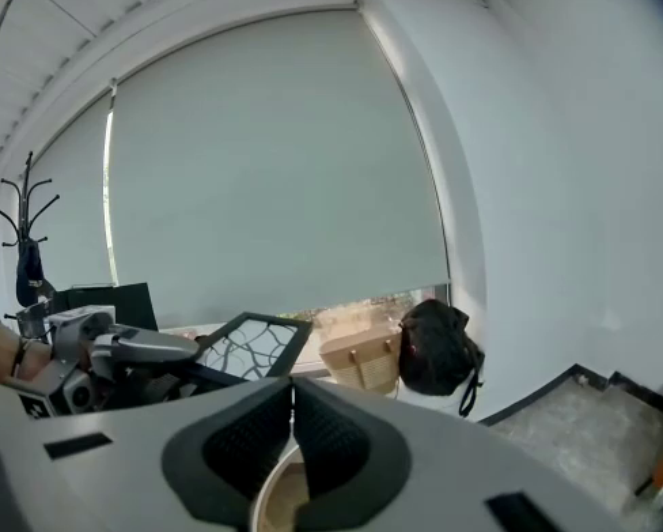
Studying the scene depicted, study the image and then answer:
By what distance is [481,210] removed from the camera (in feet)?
2.284

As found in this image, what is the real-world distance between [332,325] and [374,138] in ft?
3.344

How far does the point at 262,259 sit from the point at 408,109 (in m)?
0.998

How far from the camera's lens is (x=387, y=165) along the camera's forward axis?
0.861 meters

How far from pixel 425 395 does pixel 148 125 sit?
1890 mm

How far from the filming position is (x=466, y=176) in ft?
2.348

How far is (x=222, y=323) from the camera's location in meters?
0.817

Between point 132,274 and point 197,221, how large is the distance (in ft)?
1.602

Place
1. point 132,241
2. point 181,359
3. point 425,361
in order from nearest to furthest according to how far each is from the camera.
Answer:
point 181,359 → point 425,361 → point 132,241

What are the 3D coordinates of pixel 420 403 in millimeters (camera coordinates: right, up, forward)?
(379, -547, 726)

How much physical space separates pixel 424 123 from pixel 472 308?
0.857 meters

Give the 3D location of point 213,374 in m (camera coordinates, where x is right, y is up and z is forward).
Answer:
(-0.105, -0.101, 0.154)

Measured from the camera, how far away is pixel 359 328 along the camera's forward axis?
1213 mm

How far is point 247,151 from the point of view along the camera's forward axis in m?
0.798

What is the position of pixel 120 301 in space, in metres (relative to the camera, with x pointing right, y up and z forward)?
(-0.701, -0.117, 0.465)

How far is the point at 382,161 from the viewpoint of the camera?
2.813 feet

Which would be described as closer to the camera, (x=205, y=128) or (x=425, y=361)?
(x=425, y=361)

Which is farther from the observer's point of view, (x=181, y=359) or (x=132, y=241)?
(x=132, y=241)

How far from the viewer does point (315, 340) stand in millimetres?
1231

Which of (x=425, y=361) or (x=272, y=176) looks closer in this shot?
(x=425, y=361)

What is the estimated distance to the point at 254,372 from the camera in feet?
0.575

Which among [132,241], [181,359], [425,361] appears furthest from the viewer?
[132,241]

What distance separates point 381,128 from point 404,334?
892mm
